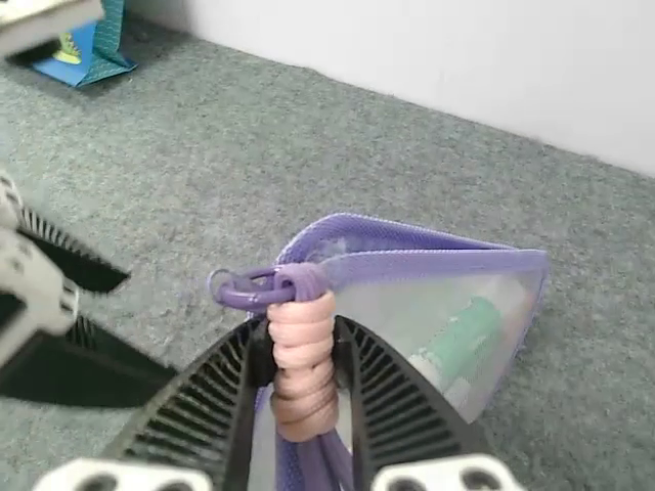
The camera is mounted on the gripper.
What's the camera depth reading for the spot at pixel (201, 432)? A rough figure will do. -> Its depth is about 9 centimetres.
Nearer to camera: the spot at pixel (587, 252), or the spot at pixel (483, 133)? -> Going with the spot at pixel (587, 252).
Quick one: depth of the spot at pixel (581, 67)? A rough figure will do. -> I'd estimate 41 centimetres.
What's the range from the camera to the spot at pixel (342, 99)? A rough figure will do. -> 52 centimetres from the camera.
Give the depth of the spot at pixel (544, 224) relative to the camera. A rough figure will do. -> 41 centimetres.
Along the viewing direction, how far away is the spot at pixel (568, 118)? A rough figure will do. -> Maybe 45 centimetres.
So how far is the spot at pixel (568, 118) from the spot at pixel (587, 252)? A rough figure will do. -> It comes to 14 centimetres.
